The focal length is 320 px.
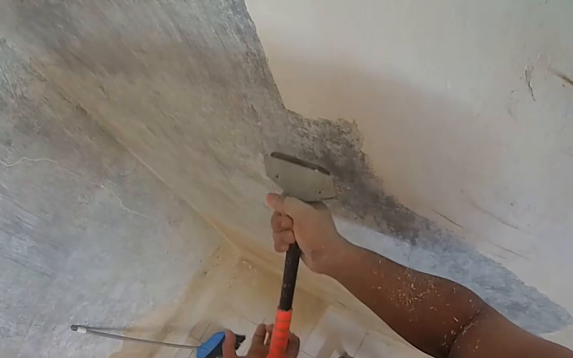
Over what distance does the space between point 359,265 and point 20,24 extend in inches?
30.90

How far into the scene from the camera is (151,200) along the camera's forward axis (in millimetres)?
1214

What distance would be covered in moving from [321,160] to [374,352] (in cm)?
164.6

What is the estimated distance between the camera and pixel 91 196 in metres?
0.95

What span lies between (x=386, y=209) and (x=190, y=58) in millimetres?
325

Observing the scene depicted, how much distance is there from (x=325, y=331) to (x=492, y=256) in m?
1.59

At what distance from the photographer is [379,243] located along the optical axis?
0.56 metres

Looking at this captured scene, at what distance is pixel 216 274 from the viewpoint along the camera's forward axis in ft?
5.98

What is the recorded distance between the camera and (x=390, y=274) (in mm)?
357

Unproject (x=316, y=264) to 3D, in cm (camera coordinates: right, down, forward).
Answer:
(3.8, 10.0, 37.6)

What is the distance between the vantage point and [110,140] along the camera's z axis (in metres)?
0.96

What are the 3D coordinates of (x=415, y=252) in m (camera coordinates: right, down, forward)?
(0.225, 0.115, 0.511)

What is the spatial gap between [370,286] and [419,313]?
2.79 inches

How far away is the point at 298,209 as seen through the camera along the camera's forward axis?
380mm

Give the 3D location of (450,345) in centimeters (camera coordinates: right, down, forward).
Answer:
(20.8, 18.4, 31.3)

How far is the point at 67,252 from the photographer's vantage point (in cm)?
92.3

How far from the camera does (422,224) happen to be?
417 millimetres

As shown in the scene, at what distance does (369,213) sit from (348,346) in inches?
58.88
